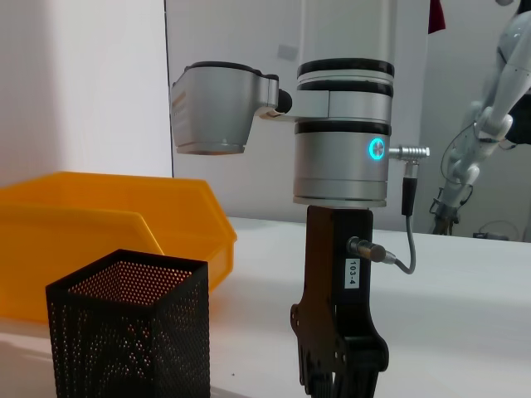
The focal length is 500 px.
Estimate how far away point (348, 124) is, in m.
0.262
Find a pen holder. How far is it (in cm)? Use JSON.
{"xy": [128, 315], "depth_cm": 27.7}
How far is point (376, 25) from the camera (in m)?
0.261
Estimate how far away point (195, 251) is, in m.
0.548
